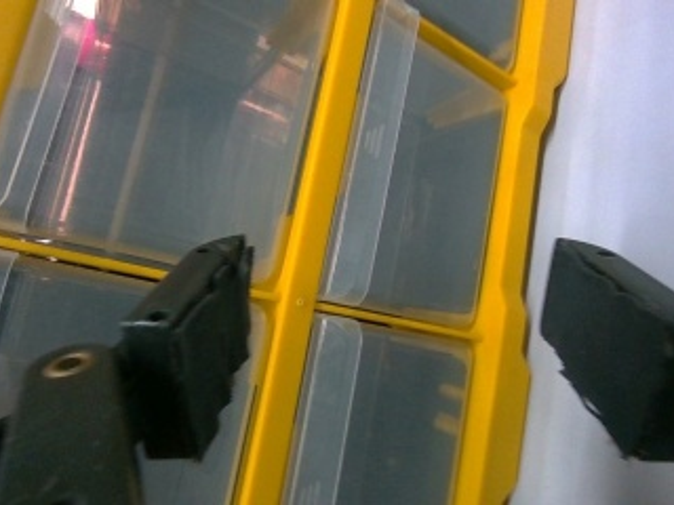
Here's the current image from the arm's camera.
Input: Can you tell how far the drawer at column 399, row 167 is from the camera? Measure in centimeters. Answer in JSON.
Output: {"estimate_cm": 17.8}
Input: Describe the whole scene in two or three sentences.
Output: A yellow frame holding several transparent plastic compartments runs diagonally across the view, beside a plain pale surface on the right. Dark gripper fingers reach in from the left and right sides. Light reflects off some of the clear plastic.
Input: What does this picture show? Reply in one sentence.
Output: A yellow-framed unit with clear plastic compartments is seen up close between two black gripper fingers.
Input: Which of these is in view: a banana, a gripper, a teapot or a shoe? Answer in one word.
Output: Gripper
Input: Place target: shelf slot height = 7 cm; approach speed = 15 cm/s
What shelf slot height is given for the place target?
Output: The shelf slot height given is 7 cm.
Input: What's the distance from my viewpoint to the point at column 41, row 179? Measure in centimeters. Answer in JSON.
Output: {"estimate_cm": 11.7}
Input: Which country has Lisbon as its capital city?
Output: Lisbon is the capital of Portugal.
